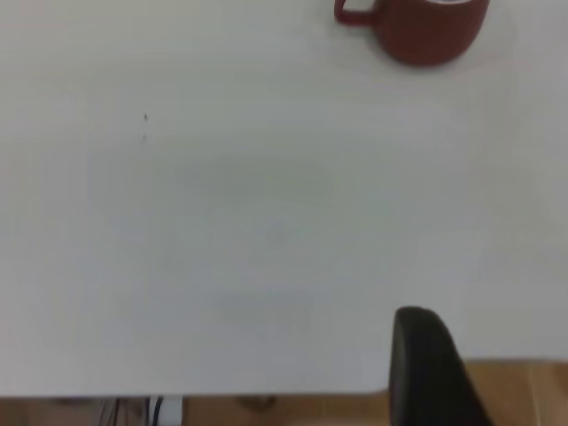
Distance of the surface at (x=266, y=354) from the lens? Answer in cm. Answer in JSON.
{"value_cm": 47.6}

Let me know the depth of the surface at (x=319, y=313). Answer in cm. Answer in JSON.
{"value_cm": 48.6}

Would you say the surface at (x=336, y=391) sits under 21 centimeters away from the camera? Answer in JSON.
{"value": false}

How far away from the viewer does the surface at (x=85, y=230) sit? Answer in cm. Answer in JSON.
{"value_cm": 50.5}

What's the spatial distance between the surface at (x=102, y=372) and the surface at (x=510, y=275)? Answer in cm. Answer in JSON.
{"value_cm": 31.6}

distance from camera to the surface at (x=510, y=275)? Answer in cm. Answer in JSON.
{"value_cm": 49.8}

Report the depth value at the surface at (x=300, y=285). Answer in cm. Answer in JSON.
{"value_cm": 49.3}

